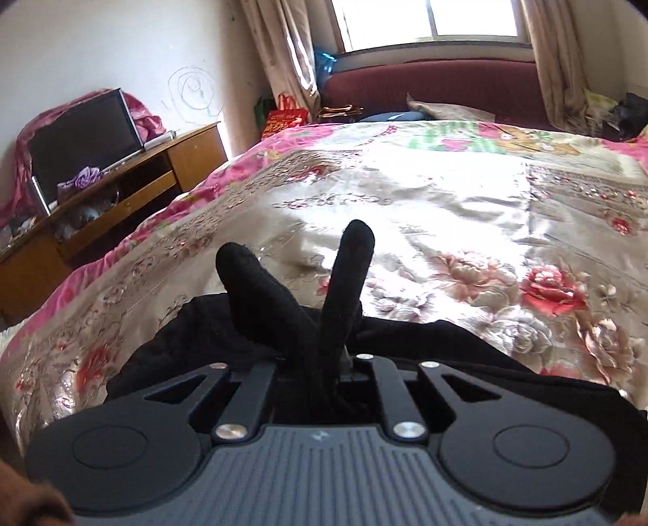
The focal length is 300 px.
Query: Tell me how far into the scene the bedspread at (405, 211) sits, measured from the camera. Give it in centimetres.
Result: ~47.0 centimetres
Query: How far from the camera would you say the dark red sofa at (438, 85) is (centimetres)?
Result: ~157.7 centimetres
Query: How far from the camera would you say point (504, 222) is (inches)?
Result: ~15.3 inches
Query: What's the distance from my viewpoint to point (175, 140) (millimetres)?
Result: ~1169 millimetres
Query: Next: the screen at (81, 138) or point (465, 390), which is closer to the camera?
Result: point (465, 390)
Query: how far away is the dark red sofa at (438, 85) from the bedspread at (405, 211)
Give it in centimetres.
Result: ~169.2 centimetres
